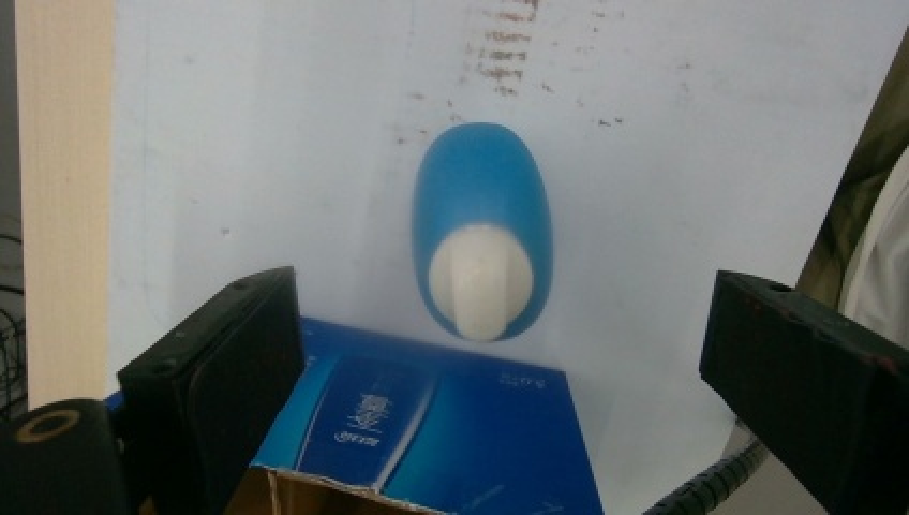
| the white cap measured width | 3 centimeters |
| the box z distance from camera | 25 centimeters |
| camera range to the blue bottle @ x=481, y=207 | 16 centimeters |
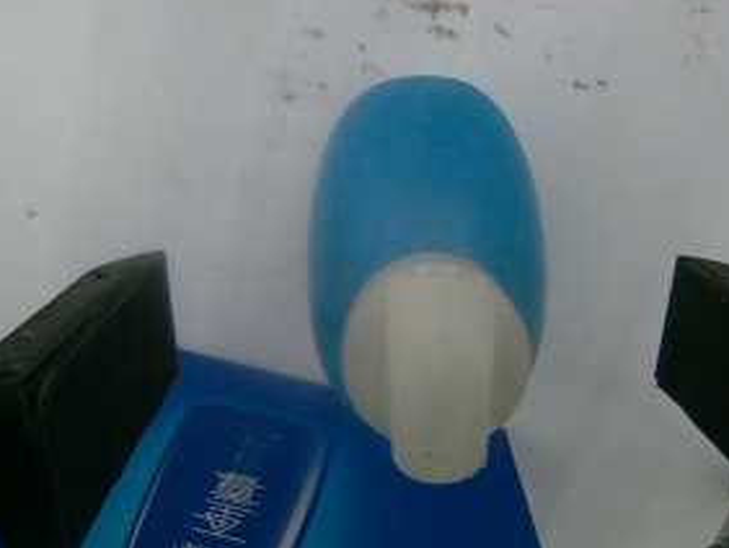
| the bottle z distance from camera | 11 centimeters |
| camera range to the white cap @ x=438, y=360 | 9 centimeters |
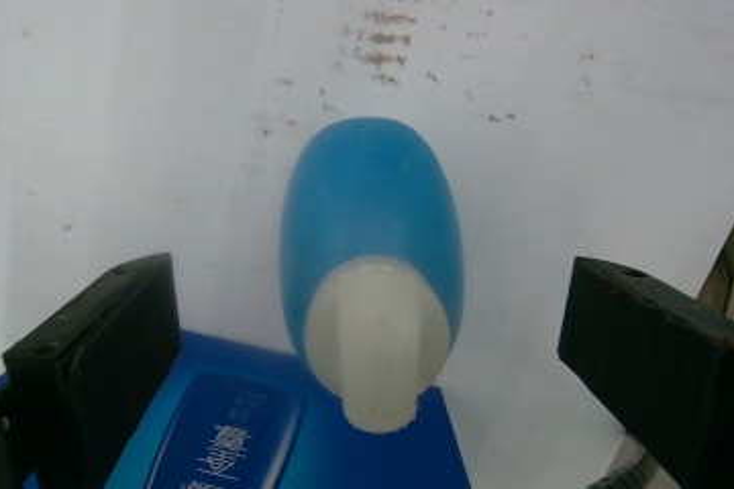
| the white cap z distance from camera | 9 centimeters |
| camera range to the bottle | 11 centimeters |
